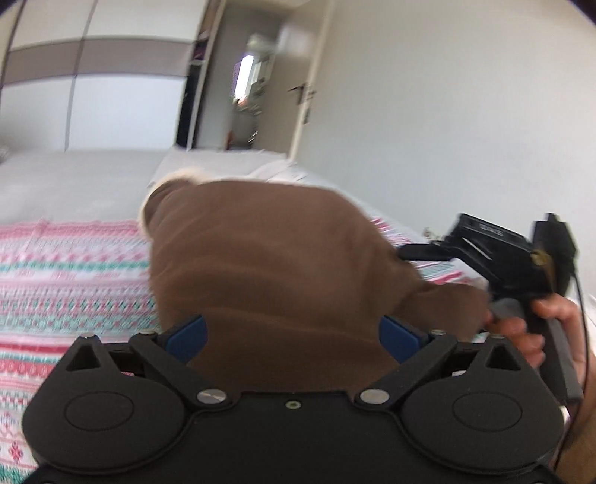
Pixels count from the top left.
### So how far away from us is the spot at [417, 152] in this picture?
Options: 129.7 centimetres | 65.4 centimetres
129.7 centimetres

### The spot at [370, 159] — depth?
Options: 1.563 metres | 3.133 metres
1.563 metres

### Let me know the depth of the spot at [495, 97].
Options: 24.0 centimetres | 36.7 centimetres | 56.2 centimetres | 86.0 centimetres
86.0 centimetres

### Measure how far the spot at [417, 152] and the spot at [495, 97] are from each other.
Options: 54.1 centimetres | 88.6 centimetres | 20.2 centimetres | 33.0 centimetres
54.1 centimetres

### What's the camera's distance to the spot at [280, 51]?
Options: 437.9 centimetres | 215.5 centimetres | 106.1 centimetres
215.5 centimetres

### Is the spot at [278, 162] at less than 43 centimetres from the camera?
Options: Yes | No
No

